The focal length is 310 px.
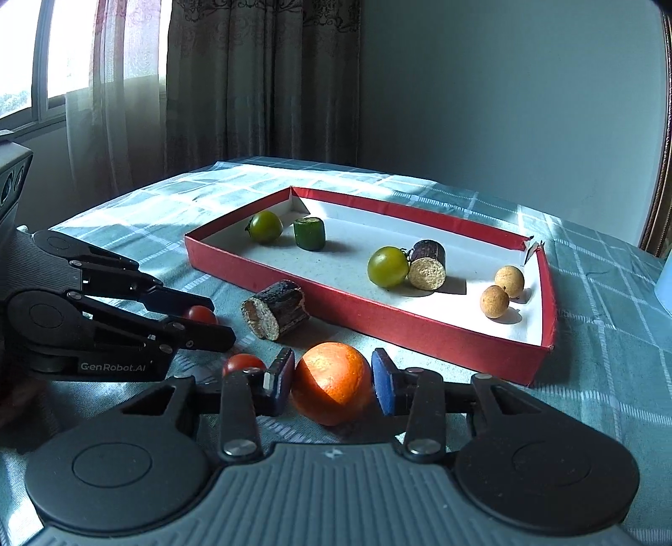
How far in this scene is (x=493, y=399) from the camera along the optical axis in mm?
71

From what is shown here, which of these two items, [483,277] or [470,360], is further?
[483,277]

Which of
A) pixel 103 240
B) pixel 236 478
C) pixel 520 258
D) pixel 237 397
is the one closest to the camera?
pixel 236 478

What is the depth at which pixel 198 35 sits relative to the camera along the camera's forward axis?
73.7 centimetres

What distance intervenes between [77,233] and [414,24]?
4.303 feet

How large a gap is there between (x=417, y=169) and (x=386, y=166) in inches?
6.07

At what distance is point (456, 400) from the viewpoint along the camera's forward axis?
0.083 metres

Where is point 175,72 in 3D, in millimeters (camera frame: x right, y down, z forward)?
(-481, -636, 723)

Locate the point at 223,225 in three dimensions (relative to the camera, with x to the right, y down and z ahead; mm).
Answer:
(-116, -59, 321)

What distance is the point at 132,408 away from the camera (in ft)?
0.211

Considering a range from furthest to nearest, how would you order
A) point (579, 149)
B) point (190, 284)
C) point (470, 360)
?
point (579, 149)
point (190, 284)
point (470, 360)

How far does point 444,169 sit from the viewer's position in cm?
112.1

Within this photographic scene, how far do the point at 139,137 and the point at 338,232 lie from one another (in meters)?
0.827

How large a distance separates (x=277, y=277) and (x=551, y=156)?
1.045 metres

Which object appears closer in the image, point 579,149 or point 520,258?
point 520,258

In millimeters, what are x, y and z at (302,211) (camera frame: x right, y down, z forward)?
(-40, -93, 420)

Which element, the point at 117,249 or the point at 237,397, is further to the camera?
the point at 117,249

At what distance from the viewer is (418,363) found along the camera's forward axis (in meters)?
0.201

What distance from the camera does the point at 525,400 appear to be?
0.225 ft

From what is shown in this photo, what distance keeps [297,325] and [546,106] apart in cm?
108.1

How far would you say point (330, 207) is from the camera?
0.401 m

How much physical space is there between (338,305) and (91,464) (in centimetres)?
18.5

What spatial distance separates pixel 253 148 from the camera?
0.984 meters
